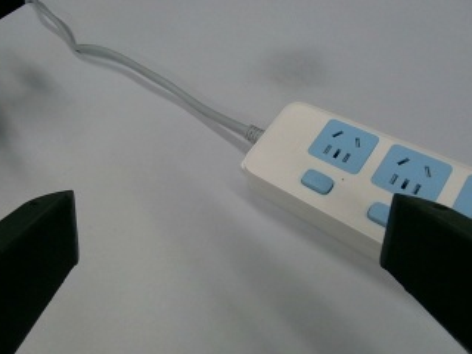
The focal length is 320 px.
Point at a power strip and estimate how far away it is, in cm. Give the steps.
Location: (328, 165)
Edge pixels: (356, 249), (398, 140)
Apparent span = sqrt((398 - 356)^2 + (249 - 140)^2) = 117 px
Real span ≈ 7.4 cm
Depth = focal length * real span / apparent span = 320 * 7.4 / 117 = 20.2 cm
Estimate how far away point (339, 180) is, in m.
0.20
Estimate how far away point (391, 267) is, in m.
0.09
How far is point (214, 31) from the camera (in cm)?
34.4
